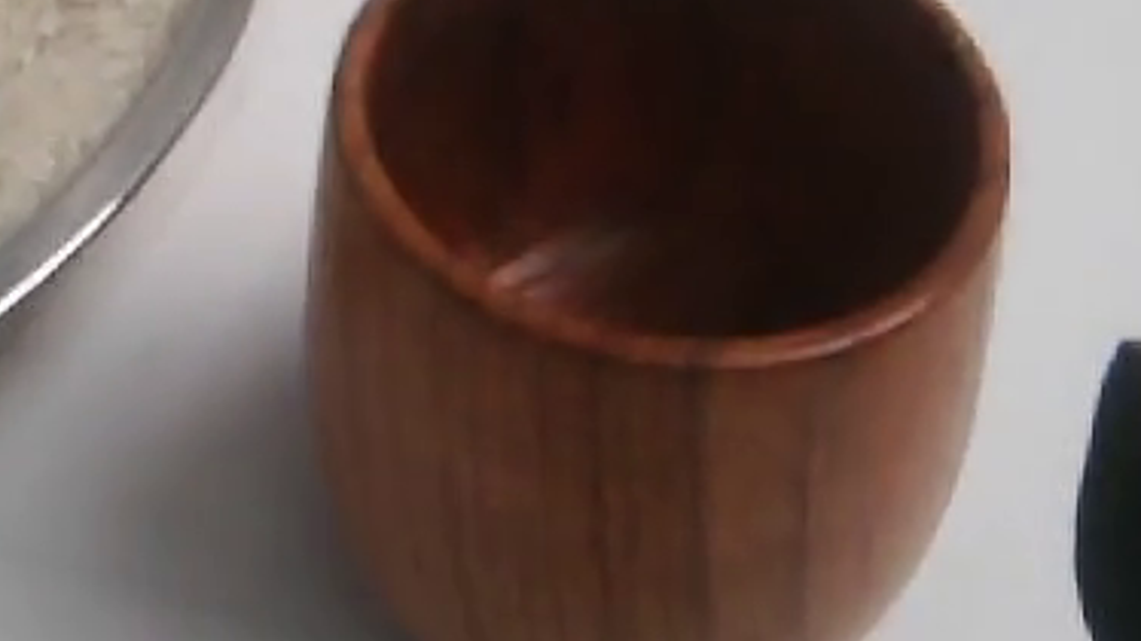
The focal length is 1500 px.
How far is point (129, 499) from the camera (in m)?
0.203
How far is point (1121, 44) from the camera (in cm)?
27.3
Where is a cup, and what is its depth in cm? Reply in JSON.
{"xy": [648, 349], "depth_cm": 12.6}
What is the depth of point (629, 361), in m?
0.126
